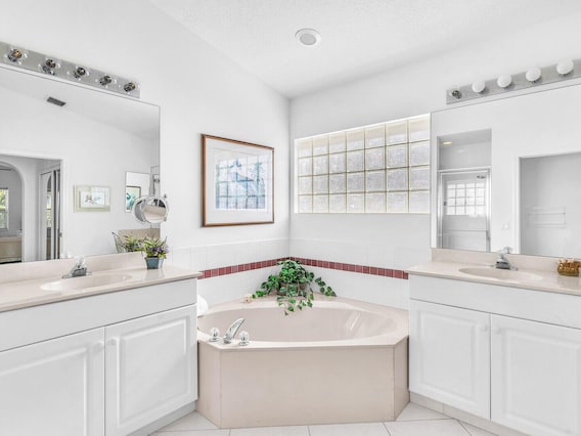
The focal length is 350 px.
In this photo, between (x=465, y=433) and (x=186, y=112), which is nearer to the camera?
(x=465, y=433)

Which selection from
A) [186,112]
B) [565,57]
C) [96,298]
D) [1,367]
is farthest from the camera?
[186,112]

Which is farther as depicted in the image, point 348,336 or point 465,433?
point 348,336

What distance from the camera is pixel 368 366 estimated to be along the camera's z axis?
2.06 metres

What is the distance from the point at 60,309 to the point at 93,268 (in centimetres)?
65

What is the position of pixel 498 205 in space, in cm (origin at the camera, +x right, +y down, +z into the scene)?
(139, -8, 232)

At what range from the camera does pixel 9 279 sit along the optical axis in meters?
1.87

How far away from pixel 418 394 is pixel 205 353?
4.50 ft

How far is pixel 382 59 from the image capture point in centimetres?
270

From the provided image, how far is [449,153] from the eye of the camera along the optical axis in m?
2.55

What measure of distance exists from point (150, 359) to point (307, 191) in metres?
2.09

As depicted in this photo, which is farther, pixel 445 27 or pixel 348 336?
pixel 348 336

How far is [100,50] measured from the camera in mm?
2204

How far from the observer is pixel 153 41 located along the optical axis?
2445 millimetres

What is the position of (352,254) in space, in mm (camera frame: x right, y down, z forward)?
(545, 321, 3060)

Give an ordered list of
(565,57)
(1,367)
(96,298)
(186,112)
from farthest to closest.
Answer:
(186,112) → (565,57) → (96,298) → (1,367)

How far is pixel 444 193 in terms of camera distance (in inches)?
101

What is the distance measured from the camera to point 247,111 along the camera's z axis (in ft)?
10.2

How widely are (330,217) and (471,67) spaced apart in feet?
5.22

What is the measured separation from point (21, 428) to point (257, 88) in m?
2.84

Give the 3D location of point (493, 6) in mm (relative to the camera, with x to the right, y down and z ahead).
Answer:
(1212, -1261, 2076)

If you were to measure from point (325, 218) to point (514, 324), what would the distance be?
1768 millimetres

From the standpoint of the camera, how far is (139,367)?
186 centimetres
